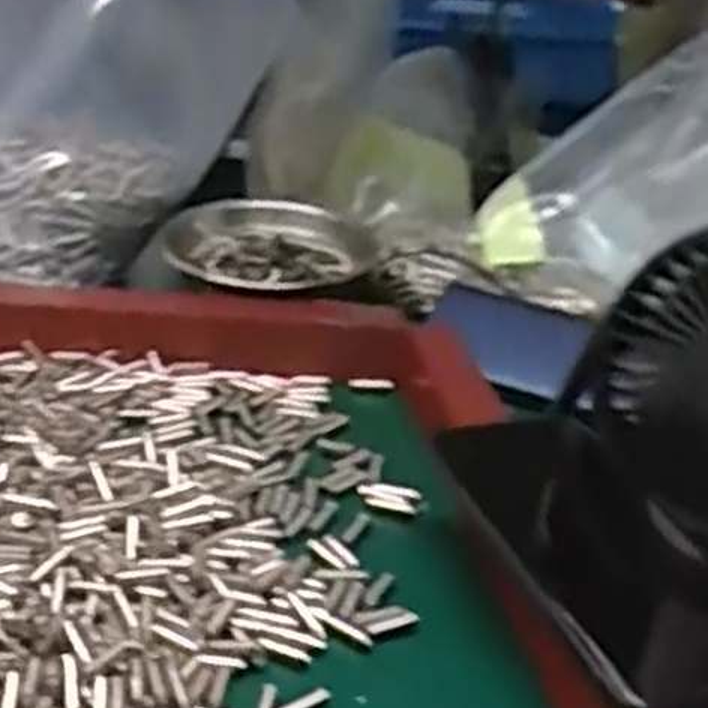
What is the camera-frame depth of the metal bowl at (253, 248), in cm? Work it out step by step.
Opposite edges: (160, 242), (372, 253)
True span across the line of sight ≈ 12.9 cm
Span in pixels = √((372 − 160)² + (253 − 242)²) = 212 px
Focal length ≈ 1120 px
Depth = focal length × true span / span in pixels = 1120 × 12.9 / 212 = 68.2 cm
